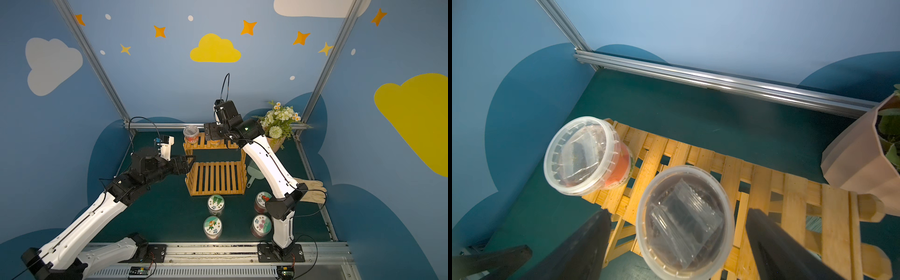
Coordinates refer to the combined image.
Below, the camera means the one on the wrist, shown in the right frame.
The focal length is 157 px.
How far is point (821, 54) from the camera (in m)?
0.341
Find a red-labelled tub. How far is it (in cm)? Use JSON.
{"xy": [584, 155], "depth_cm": 14.5}
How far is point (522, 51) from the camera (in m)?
0.488
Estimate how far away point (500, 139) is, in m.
0.494
